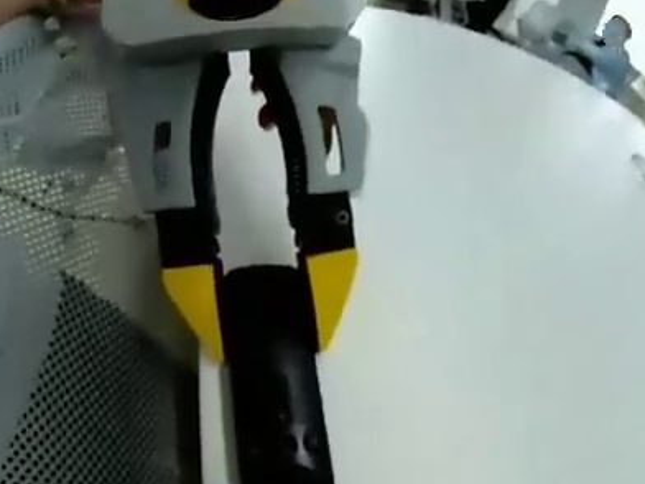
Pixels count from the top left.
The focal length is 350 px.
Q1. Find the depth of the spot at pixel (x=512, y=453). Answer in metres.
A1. Somewhere near 0.132 metres.

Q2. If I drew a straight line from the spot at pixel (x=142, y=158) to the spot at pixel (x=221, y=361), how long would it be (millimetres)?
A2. 91 millimetres

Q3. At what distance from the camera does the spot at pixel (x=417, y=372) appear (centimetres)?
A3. Approximately 15.3 centimetres.

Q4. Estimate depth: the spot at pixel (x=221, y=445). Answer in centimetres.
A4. It's 12.1 centimetres away.

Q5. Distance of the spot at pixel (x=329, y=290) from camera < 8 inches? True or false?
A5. true

